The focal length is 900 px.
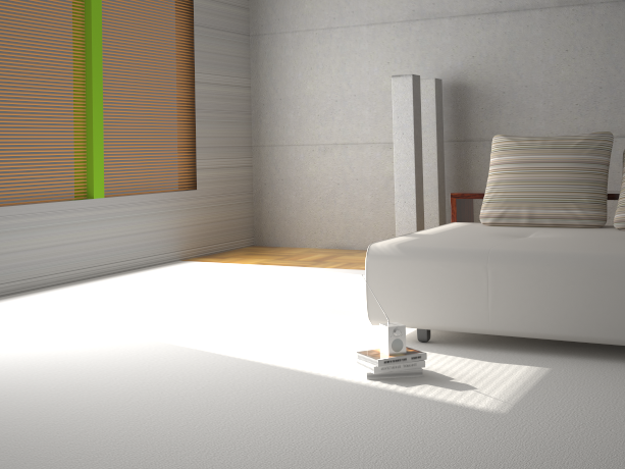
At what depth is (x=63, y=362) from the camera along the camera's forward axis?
463 cm

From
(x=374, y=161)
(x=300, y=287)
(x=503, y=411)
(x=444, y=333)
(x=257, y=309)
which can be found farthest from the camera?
(x=374, y=161)

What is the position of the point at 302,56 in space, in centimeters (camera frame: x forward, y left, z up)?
(947, 11, 189)

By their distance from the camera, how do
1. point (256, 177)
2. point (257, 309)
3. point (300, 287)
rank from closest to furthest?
1. point (257, 309)
2. point (300, 287)
3. point (256, 177)

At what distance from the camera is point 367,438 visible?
133 inches

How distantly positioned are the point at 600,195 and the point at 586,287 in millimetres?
1431

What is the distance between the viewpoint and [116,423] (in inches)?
142

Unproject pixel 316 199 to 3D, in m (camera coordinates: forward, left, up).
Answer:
(9.55, -0.04, 0.37)

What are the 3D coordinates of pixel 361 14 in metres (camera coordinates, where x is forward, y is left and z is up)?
(9.11, -0.51, 2.26)

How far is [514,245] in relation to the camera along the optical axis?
15.8 ft

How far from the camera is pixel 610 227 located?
18.6 feet

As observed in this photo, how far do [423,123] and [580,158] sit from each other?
2877 millimetres

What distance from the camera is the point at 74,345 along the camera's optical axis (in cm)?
503

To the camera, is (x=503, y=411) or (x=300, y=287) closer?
(x=503, y=411)

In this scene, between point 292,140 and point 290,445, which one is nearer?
point 290,445

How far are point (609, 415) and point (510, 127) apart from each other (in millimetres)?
5253

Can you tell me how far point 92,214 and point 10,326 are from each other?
6.97 feet

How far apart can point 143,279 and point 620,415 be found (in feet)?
15.3

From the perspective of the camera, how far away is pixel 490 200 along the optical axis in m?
5.96

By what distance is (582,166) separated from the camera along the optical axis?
5782 mm

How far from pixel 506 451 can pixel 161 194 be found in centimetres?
570

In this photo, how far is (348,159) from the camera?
30.7 feet

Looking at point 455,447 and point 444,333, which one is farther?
point 444,333
